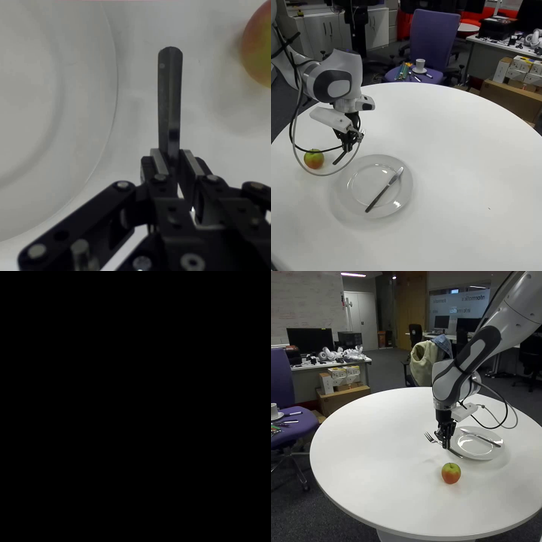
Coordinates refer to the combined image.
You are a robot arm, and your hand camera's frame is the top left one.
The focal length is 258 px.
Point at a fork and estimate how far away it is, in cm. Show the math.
Location: (169, 98)
Edge pixels: (168, 157), (170, 46)
Span in pixels = sqrt((170 - 168)**2 + (157 - 46)**2) = 111 px
True span ~ 6.9 cm
Depth = focal length * true span / span in pixels = 258 * 6.9 / 111 = 16.0 cm
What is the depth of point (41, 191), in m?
0.208
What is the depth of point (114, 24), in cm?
20.7
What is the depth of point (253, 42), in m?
0.176
